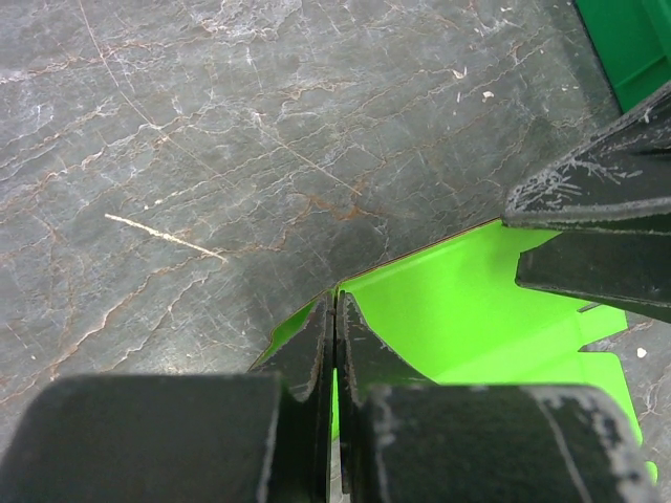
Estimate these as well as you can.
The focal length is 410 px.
Please tell me the depth of pixel (312, 344) as seen from the camera.
A: 0.987 meters
B: 0.212 meters
C: 0.457 meters
D: 0.098 meters
=> D
Let me know the depth of pixel (561, 414).
A: 0.053 meters
B: 0.032 meters
=> B
Report the depth value at pixel (437, 347).
A: 0.114 meters
B: 0.193 meters
=> B
